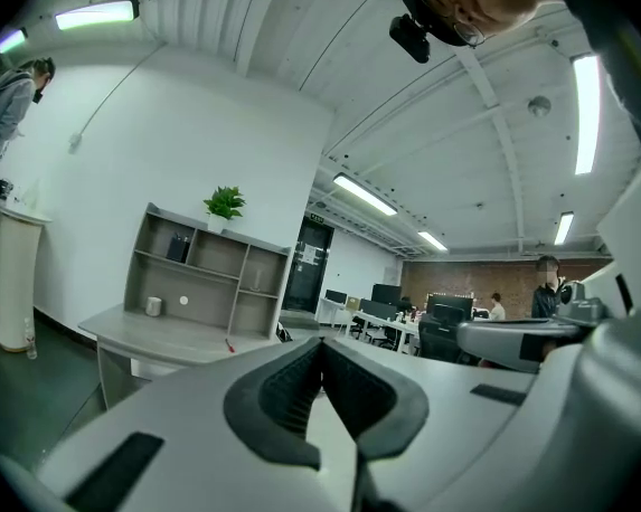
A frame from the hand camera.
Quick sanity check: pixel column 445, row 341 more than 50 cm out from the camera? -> yep
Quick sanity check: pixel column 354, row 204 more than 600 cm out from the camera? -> nope
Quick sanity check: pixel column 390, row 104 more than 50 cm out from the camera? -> yep
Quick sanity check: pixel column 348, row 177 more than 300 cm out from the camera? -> nope
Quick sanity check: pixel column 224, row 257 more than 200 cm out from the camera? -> nope
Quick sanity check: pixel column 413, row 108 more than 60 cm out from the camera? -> yep
